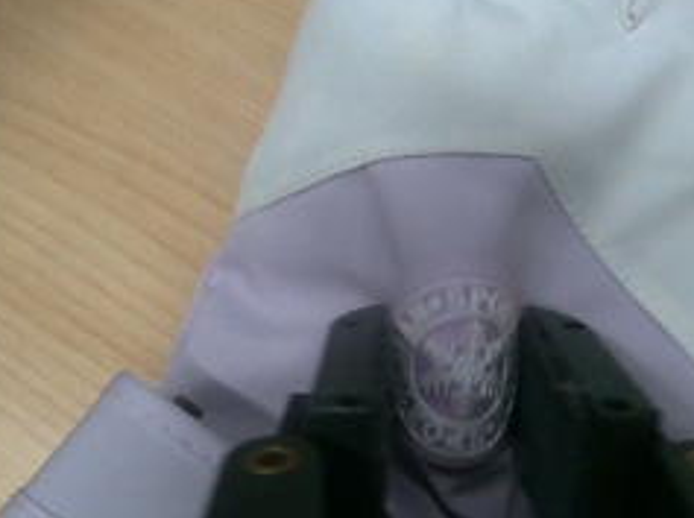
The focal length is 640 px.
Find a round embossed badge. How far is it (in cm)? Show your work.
Location: (455, 358)
Opposite edges: (450, 464), (457, 279)
Apparent span = sqrt((457 - 450)^2 + (464 - 279)^2) = 185 px
Actual span ≈ 3.1 cm
Distance = focal length * actual span / apparent span = 640 * 3.1 / 185 = 10.7 cm
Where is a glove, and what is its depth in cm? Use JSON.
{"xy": [581, 150], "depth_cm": 11.7}
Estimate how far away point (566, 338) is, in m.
0.10
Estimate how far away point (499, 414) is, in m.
0.10
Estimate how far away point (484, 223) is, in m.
0.12
